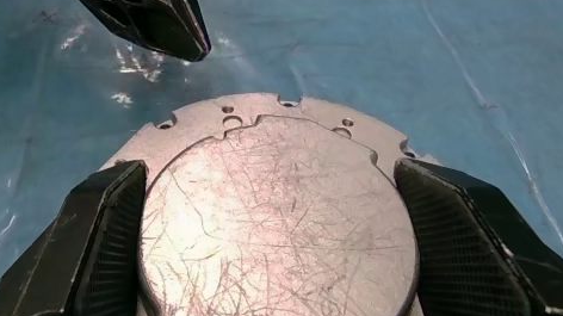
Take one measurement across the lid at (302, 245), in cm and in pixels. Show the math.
Physical size ≈ 4.9 cm
Edges: (143, 288), (408, 217)
Apparent size = √((408 - 143)² + (288 - 217)²) = 274 px
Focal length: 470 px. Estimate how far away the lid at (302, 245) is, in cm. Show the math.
Depth = focal length × physical size / apparent size = 470 × 4.9 / 274 = 8.4 cm
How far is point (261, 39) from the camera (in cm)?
19.0
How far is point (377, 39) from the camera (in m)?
0.191
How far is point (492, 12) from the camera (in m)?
0.205
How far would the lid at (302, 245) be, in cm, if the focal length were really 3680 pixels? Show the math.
Depth = focal length × physical size / apparent size = 3680 × 4.9 / 274 = 65.8 cm
